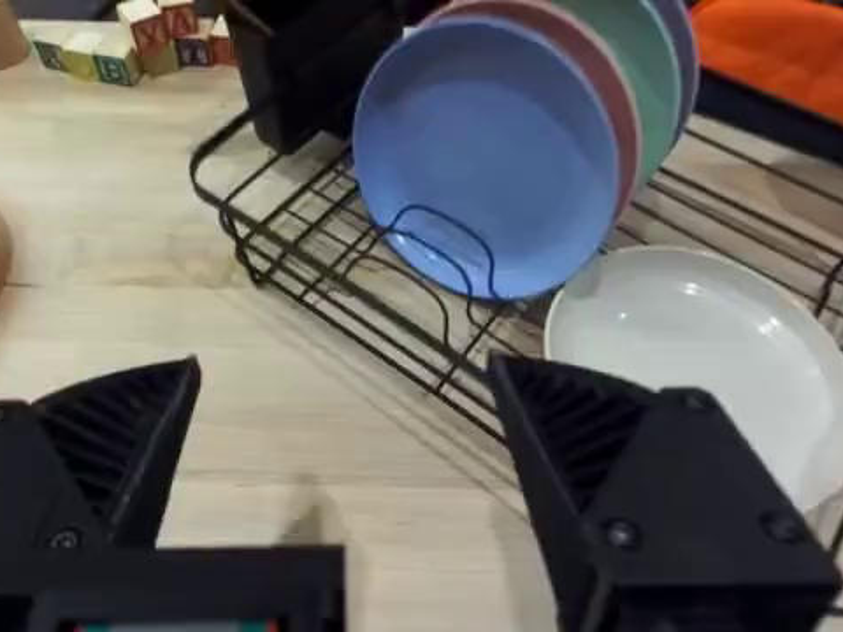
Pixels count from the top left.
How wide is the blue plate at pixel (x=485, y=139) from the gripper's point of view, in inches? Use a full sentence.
Side to side, the width of the blue plate at pixel (x=485, y=139) is about 6.8 in.
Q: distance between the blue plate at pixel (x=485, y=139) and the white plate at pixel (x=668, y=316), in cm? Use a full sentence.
Measured point to point, the blue plate at pixel (x=485, y=139) and the white plate at pixel (x=668, y=316) are 16.8 cm apart.
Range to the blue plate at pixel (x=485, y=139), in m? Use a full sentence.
From the lens, the blue plate at pixel (x=485, y=139) is about 0.399 m away.
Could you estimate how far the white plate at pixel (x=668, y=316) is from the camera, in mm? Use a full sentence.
Along the camera's viewing axis, the white plate at pixel (x=668, y=316) is 420 mm out.
